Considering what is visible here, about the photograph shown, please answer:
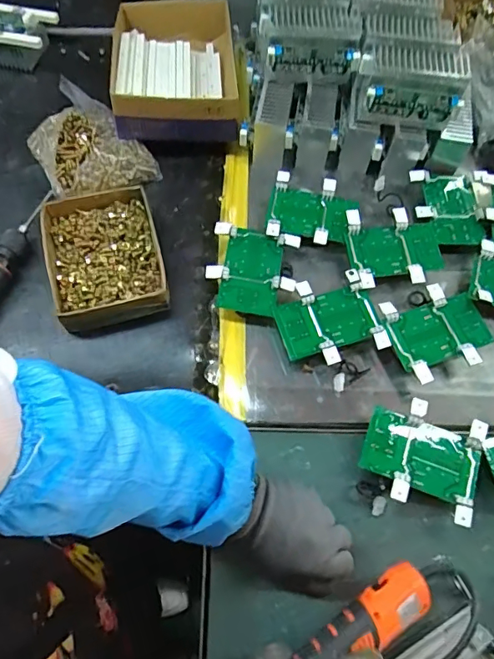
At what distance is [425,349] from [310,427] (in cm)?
16.3

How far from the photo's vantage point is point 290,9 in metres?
0.62

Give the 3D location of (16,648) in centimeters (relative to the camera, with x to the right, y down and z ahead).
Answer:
(-16.6, 23.0, 34.3)

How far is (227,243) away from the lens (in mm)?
612

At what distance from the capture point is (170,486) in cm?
34.4

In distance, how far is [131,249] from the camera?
1.996 feet

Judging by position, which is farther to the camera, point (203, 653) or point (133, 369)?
point (133, 369)

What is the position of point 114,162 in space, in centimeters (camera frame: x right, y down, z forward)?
(-18.2, -23.1, 65.7)

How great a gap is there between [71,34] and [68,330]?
0.55 metres

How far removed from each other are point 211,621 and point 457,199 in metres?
0.59

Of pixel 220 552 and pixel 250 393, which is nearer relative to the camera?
pixel 220 552

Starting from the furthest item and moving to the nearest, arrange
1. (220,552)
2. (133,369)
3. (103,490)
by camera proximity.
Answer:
(133,369) > (220,552) > (103,490)

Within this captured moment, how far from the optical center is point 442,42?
1.986 ft

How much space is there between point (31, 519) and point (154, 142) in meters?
0.56

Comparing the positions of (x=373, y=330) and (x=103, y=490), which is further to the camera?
(x=373, y=330)

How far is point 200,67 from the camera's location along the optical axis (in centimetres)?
73.6

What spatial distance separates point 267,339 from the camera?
0.59m

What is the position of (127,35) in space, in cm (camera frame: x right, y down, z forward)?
(-18.5, -45.4, 73.5)

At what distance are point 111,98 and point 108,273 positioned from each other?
231mm

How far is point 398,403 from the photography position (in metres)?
0.56

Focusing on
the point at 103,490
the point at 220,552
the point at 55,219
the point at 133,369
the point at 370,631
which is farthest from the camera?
the point at 55,219

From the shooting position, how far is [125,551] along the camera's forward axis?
2.796ft

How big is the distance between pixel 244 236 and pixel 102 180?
21.6 cm
